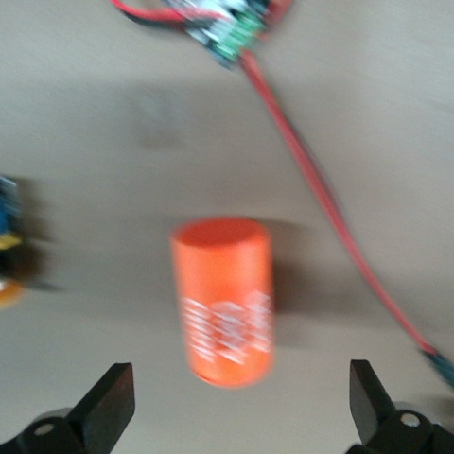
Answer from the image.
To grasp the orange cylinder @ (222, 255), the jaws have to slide left.
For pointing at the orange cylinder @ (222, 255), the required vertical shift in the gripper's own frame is up.
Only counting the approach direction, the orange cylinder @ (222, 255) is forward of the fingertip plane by 0.5 in.
